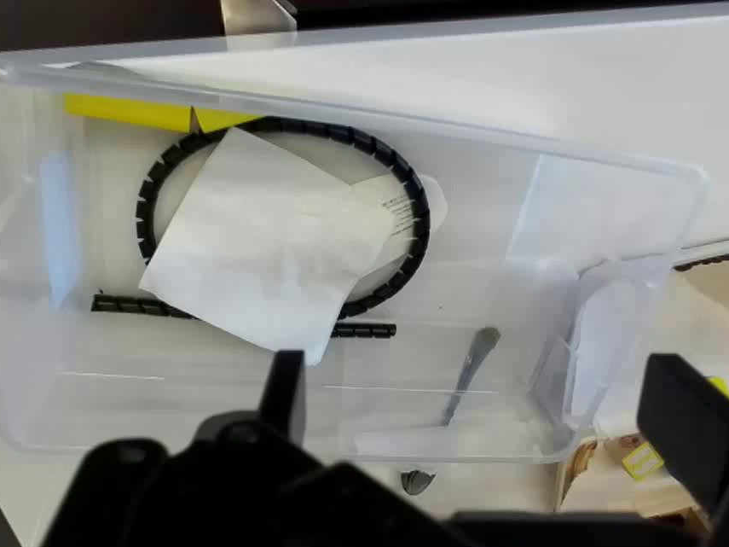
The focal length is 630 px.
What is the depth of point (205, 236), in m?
0.389
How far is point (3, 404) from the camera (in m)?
0.396
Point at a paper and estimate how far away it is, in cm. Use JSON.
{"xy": [274, 237], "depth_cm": 39.8}
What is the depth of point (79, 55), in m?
0.333
